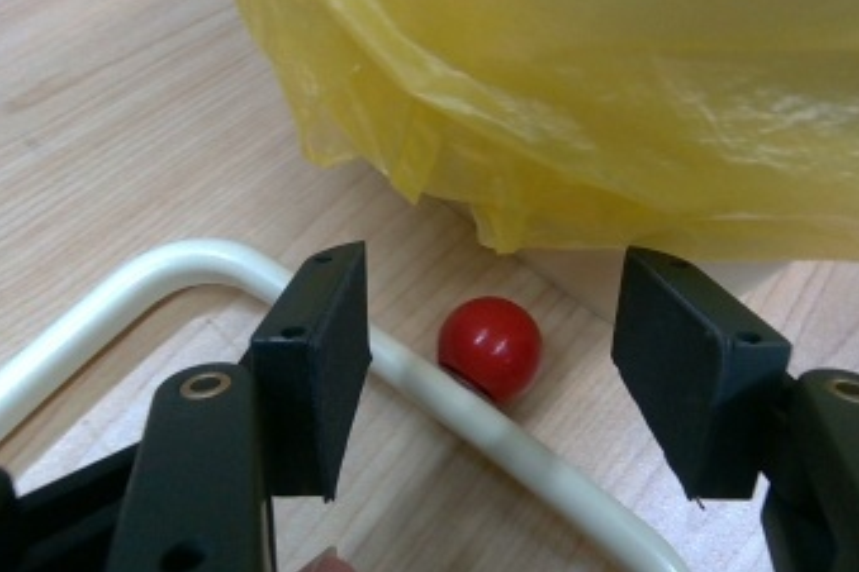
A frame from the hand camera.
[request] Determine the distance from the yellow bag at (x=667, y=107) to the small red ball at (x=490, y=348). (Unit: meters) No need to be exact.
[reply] about 0.07m
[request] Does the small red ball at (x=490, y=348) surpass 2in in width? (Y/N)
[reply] N
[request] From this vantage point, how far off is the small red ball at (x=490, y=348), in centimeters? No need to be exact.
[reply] about 12cm
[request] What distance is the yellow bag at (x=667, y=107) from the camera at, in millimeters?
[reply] about 66mm
